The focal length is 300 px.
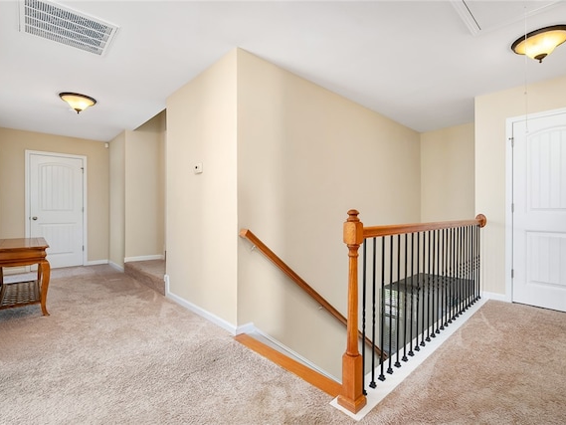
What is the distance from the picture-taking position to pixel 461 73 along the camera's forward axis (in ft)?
9.74

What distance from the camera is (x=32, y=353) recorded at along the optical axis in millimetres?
2152

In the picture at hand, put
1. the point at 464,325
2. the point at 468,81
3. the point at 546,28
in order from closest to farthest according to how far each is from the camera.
the point at 546,28 < the point at 464,325 < the point at 468,81

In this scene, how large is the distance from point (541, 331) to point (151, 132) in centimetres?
576

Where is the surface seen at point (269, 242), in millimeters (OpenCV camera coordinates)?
(-126, 271, 2740)

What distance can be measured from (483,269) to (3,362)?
4498 millimetres

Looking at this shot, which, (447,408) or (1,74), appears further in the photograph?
(1,74)

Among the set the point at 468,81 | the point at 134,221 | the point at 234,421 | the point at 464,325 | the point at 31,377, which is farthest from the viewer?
the point at 134,221

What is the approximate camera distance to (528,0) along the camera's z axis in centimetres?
193

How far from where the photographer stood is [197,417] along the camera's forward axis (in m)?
1.52

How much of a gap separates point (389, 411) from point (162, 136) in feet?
17.2

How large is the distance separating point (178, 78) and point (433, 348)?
3.30 m

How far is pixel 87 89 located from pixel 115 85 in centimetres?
39

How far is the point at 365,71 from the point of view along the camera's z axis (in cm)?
293

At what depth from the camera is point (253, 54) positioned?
2.60 metres

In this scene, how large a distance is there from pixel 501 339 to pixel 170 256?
328 cm

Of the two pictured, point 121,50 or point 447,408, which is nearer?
point 447,408

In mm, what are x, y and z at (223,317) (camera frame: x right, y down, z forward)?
(-521, 913, 2636)

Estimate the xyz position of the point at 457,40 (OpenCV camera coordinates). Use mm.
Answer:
(1381, -1365, 2388)

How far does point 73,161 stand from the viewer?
547cm

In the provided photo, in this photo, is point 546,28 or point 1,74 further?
point 1,74

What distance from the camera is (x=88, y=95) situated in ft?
11.4

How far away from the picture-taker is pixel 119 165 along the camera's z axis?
5.26m
